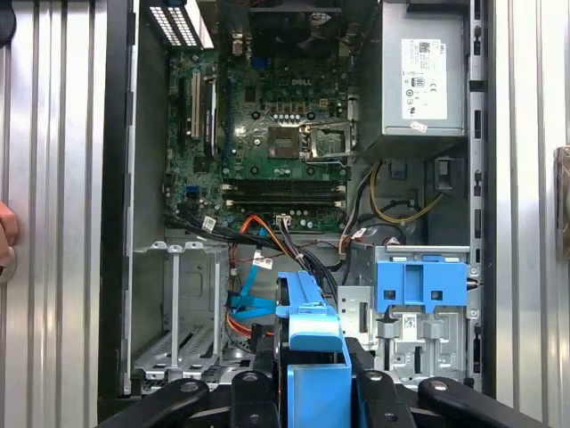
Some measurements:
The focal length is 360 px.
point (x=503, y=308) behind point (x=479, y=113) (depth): 16 cm.
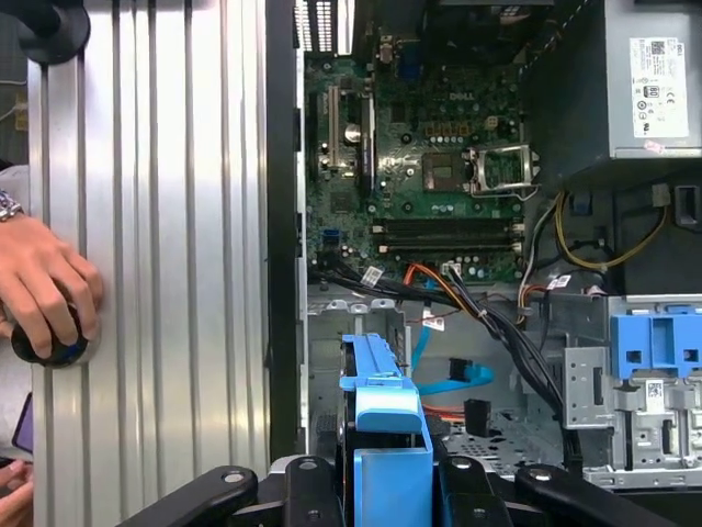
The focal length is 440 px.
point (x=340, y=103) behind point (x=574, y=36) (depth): 9 cm.
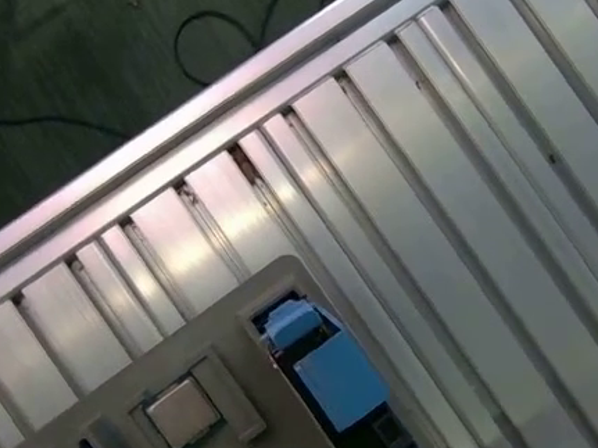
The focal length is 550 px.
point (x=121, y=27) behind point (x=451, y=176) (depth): 85 cm.
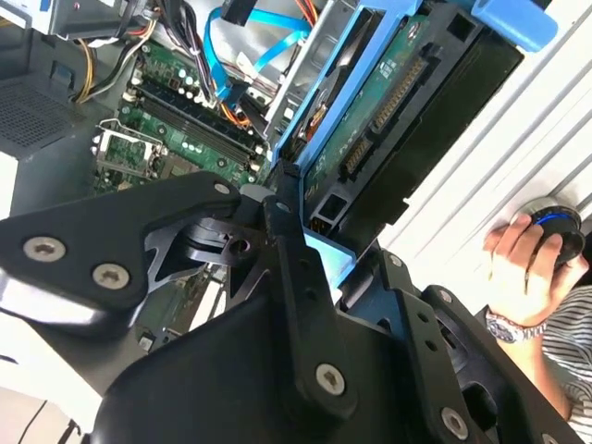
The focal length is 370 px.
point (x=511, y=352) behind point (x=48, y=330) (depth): 45 cm.
